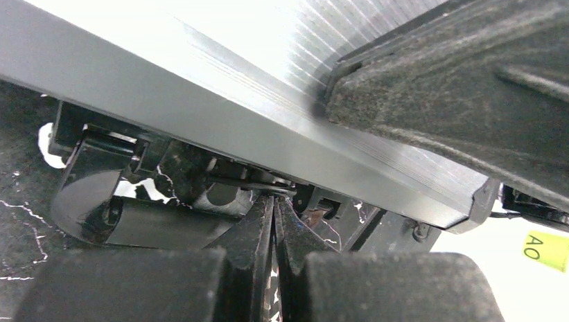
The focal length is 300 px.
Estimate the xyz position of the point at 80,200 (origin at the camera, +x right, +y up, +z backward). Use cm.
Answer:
(-7.9, -1.5, -11.3)

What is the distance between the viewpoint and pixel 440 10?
0.066m

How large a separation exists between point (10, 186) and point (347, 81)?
0.139 m

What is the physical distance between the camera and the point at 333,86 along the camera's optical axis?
76 millimetres

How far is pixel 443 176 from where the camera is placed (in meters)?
0.144

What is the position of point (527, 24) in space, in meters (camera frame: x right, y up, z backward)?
(0.043, 0.024, -0.054)

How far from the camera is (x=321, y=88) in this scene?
8.2 centimetres

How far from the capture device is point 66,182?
4.22 inches

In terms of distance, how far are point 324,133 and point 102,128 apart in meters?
0.075

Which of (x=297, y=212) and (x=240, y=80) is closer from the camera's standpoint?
(x=240, y=80)

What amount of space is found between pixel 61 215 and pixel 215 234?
0.070m

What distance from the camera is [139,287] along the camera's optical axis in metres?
0.031

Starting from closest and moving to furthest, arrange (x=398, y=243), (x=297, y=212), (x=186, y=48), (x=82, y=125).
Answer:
1. (x=186, y=48)
2. (x=82, y=125)
3. (x=297, y=212)
4. (x=398, y=243)

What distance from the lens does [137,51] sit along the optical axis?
0.174 ft

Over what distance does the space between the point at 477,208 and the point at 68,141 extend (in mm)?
207

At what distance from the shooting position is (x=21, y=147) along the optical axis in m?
0.119

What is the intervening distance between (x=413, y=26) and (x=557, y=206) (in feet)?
0.181

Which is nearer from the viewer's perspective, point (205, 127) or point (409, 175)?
point (205, 127)

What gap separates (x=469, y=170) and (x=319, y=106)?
12.2cm

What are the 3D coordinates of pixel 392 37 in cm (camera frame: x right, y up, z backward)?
(2.5, 2.8, -6.9)

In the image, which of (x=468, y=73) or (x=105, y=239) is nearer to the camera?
(x=468, y=73)

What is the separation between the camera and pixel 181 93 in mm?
61

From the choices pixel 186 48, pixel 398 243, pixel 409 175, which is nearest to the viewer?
pixel 186 48
